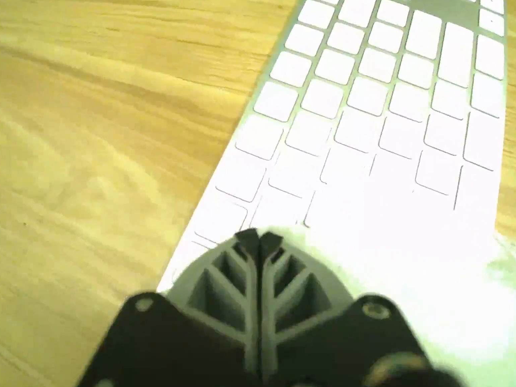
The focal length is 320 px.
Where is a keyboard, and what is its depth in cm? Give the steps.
Location: (379, 89)
Edge pixels: (262, 74), (498, 190)
Apparent size = √((498 − 262)² + (190 − 74)²) = 263 px
True size ≈ 11.9 cm
Depth = focal length × true size / apparent size = 320 × 11.9 / 263 = 14.5 cm
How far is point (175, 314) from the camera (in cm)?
7.3
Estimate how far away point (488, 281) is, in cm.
11.6
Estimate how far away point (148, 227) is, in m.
0.13
